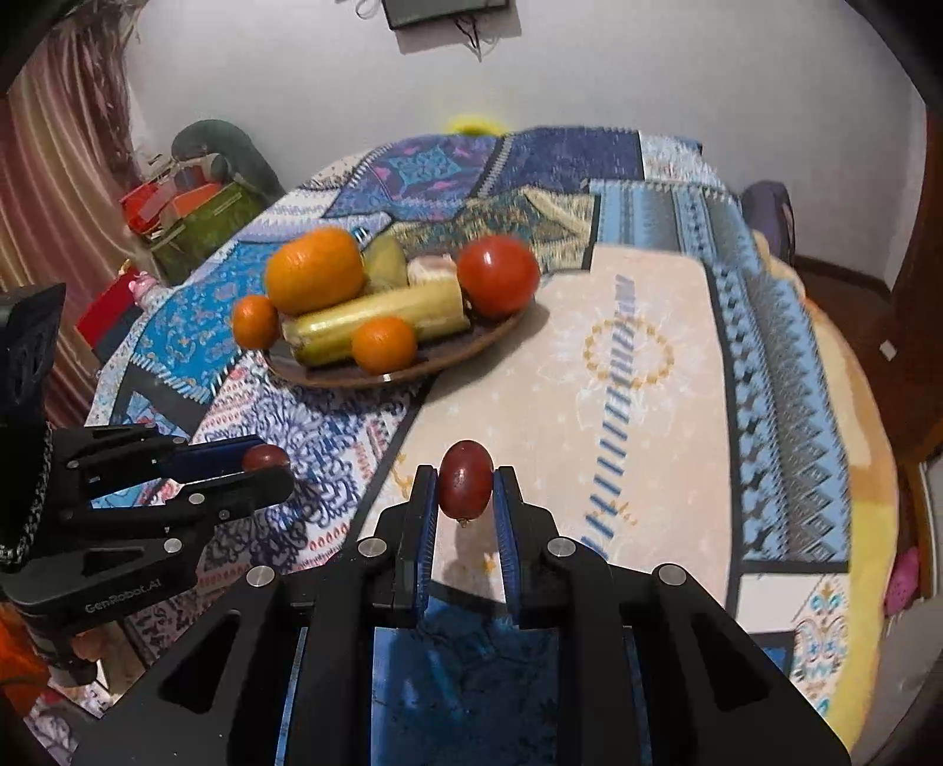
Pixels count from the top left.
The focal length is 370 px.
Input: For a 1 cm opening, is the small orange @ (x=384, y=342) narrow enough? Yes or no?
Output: No
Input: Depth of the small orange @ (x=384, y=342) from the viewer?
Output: That's 17.7 cm.
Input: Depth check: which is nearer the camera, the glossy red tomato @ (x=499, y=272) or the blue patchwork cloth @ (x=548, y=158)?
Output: The glossy red tomato is closer.
